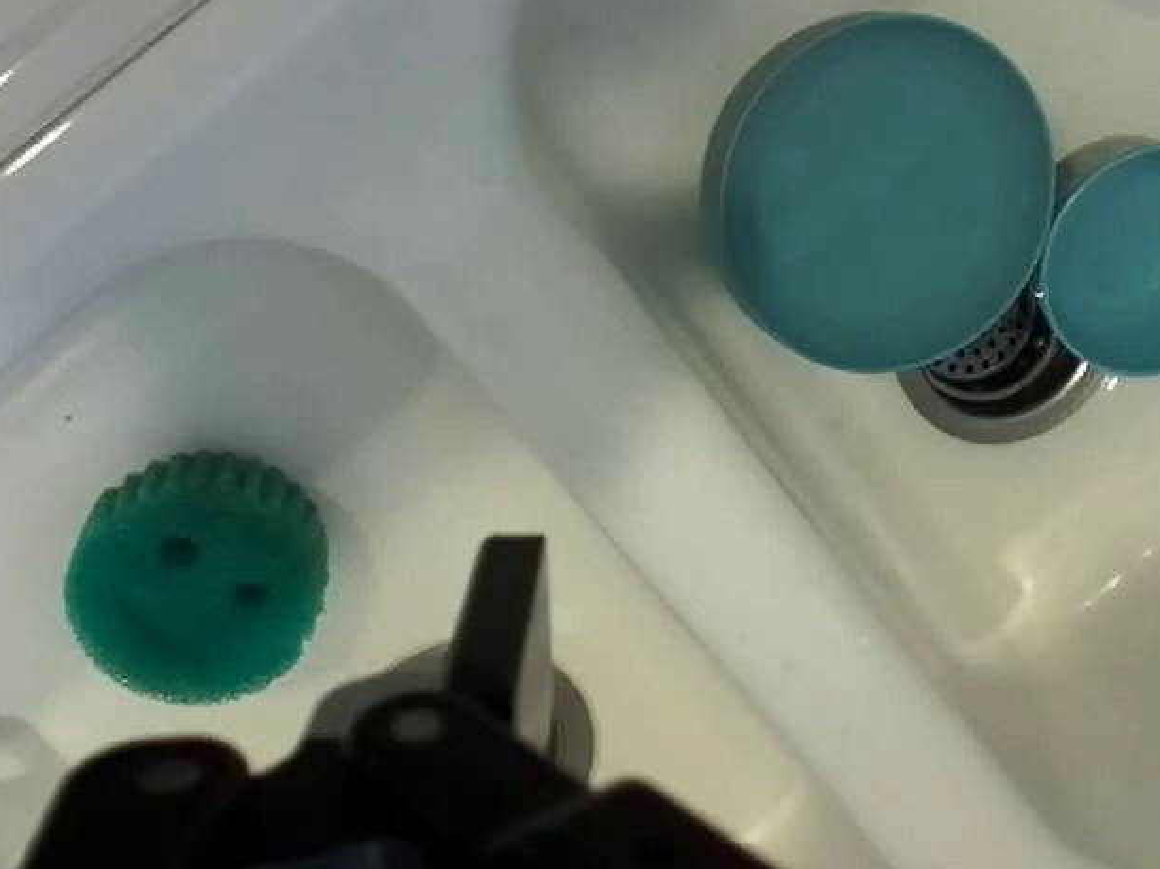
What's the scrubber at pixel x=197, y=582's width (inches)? about 3.9 inches
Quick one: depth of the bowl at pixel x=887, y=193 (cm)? about 57.4 centimetres
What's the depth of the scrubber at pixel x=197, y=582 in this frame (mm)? about 548 millimetres
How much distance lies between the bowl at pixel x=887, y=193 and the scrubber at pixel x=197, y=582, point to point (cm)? about 32.0 centimetres
